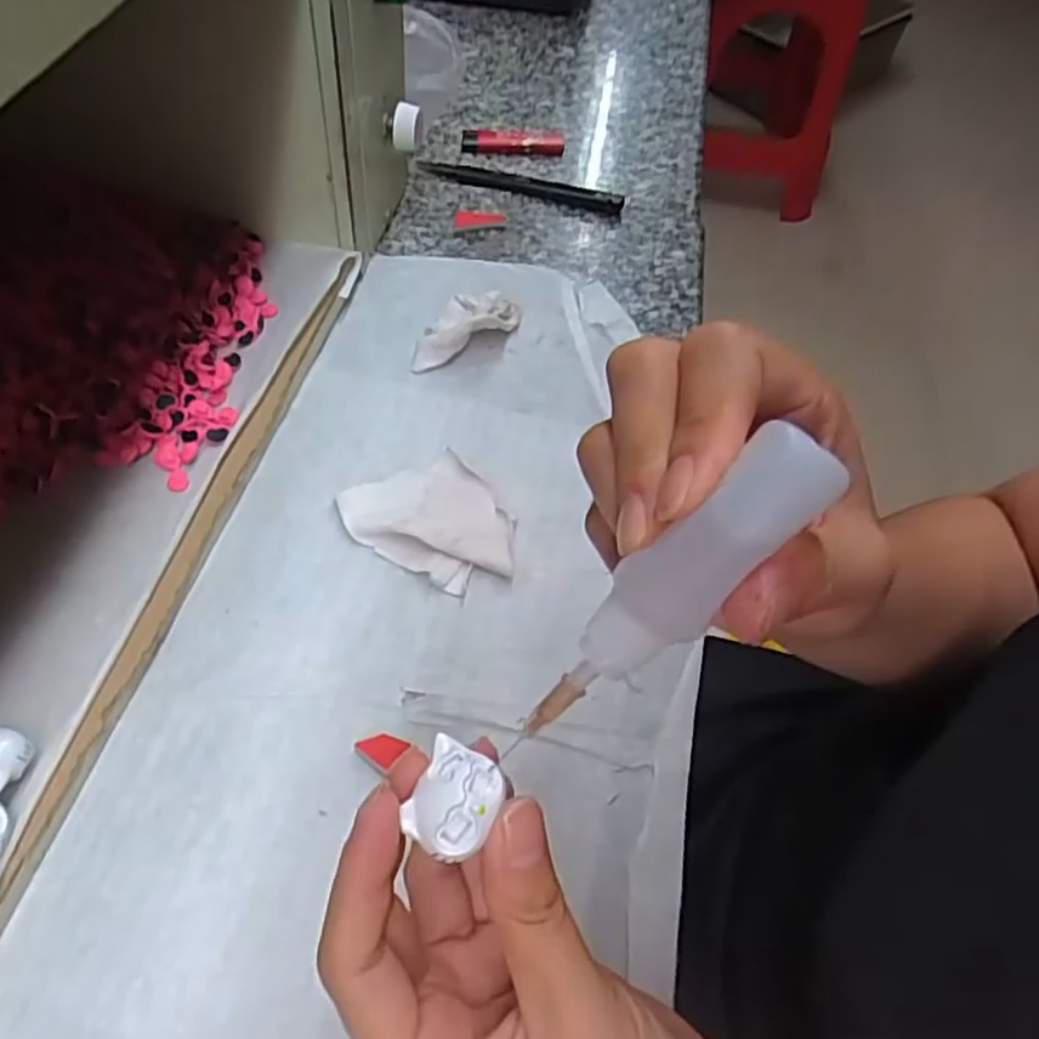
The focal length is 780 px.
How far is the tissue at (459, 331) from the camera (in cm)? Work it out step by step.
Endpoints: (411, 364), (521, 311)
Physical size ≈ 6.8 cm
Size in pixels = √((521 − 411)² + (364 − 311)²) = 122 px
Depth = focal length × physical size / size in pixels = 780 × 6.8 / 122 = 43.5 cm
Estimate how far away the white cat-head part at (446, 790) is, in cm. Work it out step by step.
Endpoints: (482, 753), (430, 856)
Physical size ≈ 2.7 cm
Size in pixels = √((482 − 430)² + (856 − 753)²) = 115 px
Depth = focal length × physical size / size in pixels = 780 × 2.7 / 115 = 18.3 cm
